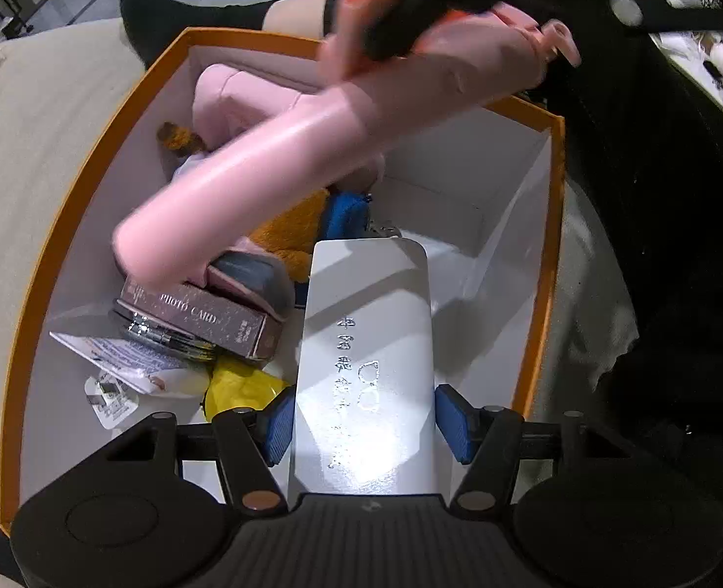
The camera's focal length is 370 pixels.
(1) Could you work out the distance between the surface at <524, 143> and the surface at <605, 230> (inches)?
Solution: It's about 5.4 inches.
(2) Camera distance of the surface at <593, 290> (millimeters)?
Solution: About 232 millimeters from the camera.
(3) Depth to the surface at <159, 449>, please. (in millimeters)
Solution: Looks like 70 millimeters.
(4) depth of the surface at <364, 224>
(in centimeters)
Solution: Depth: 18.5 centimeters.
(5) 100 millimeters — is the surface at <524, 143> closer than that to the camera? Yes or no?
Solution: No
